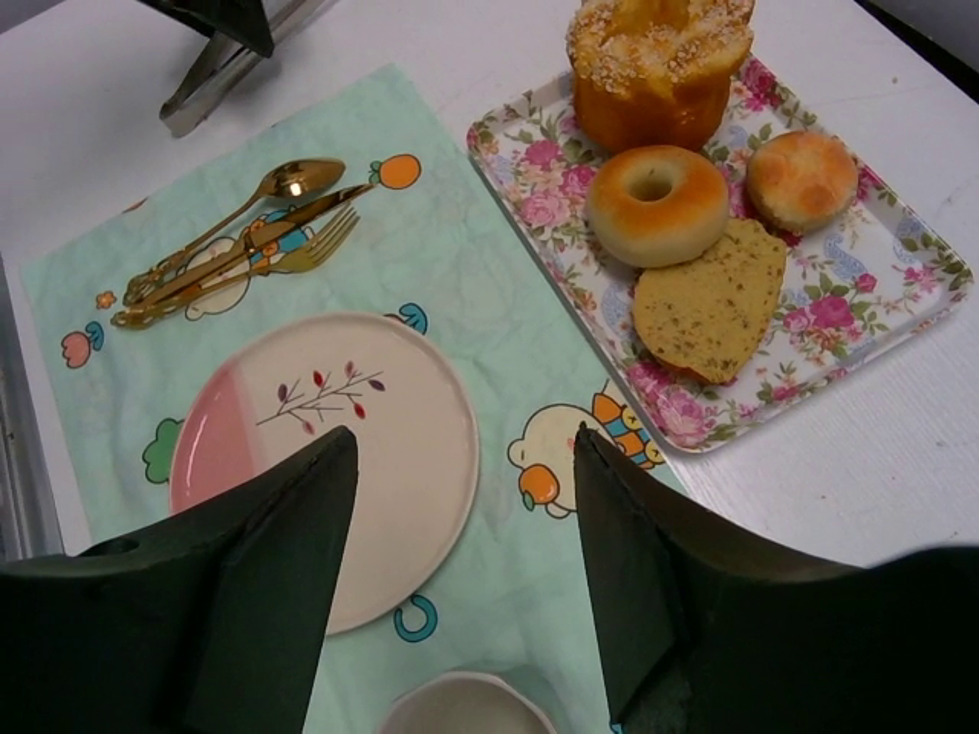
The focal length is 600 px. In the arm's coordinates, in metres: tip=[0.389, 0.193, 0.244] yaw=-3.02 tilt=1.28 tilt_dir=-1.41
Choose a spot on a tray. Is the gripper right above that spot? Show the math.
Tray: pixel (903, 230)
Where the gripper would land: (530, 545)
Error right in the picture: about 0.244 m
Error up in the picture: about 0.190 m
Picture right, in the arm's axes = (cos(yaw), sin(yaw)) = (cos(-3.02), sin(-3.02)) = (-0.993, -0.121)
Picture up, in the arm's axes = (-sin(yaw), cos(yaw)) = (0.121, -0.993)
Move = error right * picture right + error up * picture up = 0.244 * (-0.993, -0.121) + 0.190 * (0.121, -0.993) = (-0.219, -0.218) m
Goal = tip + move = (0.389, 0.193) + (-0.219, -0.218) = (0.170, -0.025) m
Distance to move = sqrt((-0.219)^2 + (-0.218)^2) = 0.309 m
Lined up (within 0.02 m)? 0.309 >= 0.02, so no
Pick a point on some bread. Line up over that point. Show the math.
Bread: pixel (658, 69)
Where the gripper would land: (530, 545)
Error right in the picture: about 0.089 m
Error up in the picture: about 0.264 m
Picture right, in the arm's axes = (cos(yaw), sin(yaw)) = (cos(-3.02), sin(-3.02)) = (-0.993, -0.121)
Picture up, in the arm's axes = (-sin(yaw), cos(yaw)) = (0.121, -0.993)
Move = error right * picture right + error up * picture up = 0.089 * (-0.993, -0.121) + 0.264 * (0.121, -0.993) = (-0.056, -0.273) m
Goal = tip + move = (0.389, 0.193) + (-0.056, -0.273) = (0.333, -0.080) m
Distance to move = sqrt((-0.056)^2 + (-0.273)^2) = 0.279 m
Lined up to begin with (within 0.02 m)? 0.279 >= 0.02, so no
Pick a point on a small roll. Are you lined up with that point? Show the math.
Small roll: pixel (803, 175)
Where the gripper would land: (530, 545)
Error right in the picture: about 0.177 m
Error up in the picture: about 0.213 m
Picture right, in the arm's axes = (cos(yaw), sin(yaw)) = (cos(-3.02), sin(-3.02)) = (-0.993, -0.121)
Picture up, in the arm's axes = (-sin(yaw), cos(yaw)) = (0.121, -0.993)
Move = error right * picture right + error up * picture up = 0.177 * (-0.993, -0.121) + 0.213 * (0.121, -0.993) = (-0.150, -0.233) m
Goal = tip + move = (0.389, 0.193) + (-0.150, -0.233) = (0.239, -0.040) m
Distance to move = sqrt((-0.150)^2 + (-0.233)^2) = 0.277 m
Lined up (within 0.02 m)? 0.277 >= 0.02, so no
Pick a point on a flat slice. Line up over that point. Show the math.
Flat slice: pixel (712, 298)
Where the gripper would land: (530, 545)
Error right in the picture: about 0.116 m
Error up in the picture: about 0.140 m
Picture right, in the arm's axes = (cos(yaw), sin(yaw)) = (cos(-3.02), sin(-3.02)) = (-0.993, -0.121)
Picture up, in the arm's axes = (-sin(yaw), cos(yaw)) = (0.121, -0.993)
Move = error right * picture right + error up * picture up = 0.116 * (-0.993, -0.121) + 0.140 * (0.121, -0.993) = (-0.098, -0.153) m
Goal = tip + move = (0.389, 0.193) + (-0.098, -0.153) = (0.291, 0.040) m
Distance to move = sqrt((-0.098)^2 + (-0.153)^2) = 0.182 m
Lined up to begin with (within 0.02 m)? 0.182 >= 0.02, so no
